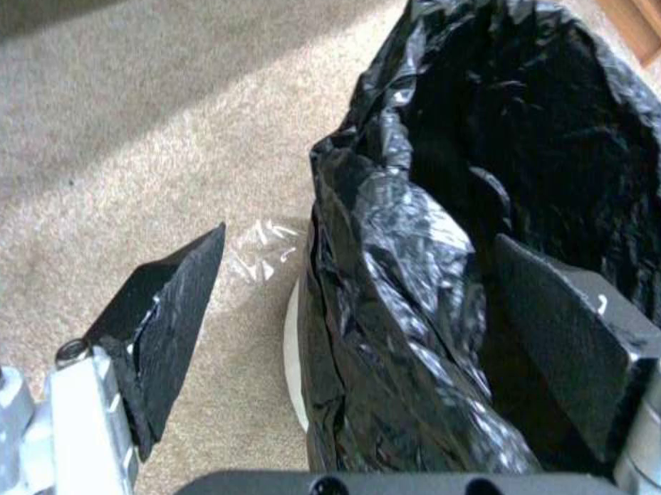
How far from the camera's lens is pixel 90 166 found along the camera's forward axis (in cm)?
35.9

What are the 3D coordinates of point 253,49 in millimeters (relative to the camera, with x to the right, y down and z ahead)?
(-107, -208, 485)

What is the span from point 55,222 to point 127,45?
0.610ft

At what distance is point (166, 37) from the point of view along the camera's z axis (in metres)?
0.437

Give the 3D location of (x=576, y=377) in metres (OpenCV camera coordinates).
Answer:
(0.054, 0.022, 0.076)

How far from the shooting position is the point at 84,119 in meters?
0.370

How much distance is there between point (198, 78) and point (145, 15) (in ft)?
0.291

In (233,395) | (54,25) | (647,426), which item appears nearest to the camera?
(647,426)

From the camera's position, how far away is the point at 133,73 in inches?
16.02

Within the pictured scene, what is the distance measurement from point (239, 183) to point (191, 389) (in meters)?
0.182

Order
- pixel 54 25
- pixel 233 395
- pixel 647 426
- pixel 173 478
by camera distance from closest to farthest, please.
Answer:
pixel 647 426
pixel 173 478
pixel 233 395
pixel 54 25

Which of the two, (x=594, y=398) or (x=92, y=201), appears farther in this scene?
(x=92, y=201)

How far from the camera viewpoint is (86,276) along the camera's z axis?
0.329 metres

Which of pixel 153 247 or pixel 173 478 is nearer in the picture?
pixel 173 478

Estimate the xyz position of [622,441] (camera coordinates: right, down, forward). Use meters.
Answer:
(0.058, 0.029, 0.068)

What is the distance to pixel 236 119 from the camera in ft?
1.453

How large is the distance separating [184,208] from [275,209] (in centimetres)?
10.3

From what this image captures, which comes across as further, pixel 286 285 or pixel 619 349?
pixel 286 285

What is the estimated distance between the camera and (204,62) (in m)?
0.449

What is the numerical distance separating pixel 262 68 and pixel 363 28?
20.1 centimetres

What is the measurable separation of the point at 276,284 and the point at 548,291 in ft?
1.093

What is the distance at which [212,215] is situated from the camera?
1.293ft

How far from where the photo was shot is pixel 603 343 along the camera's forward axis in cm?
6.9
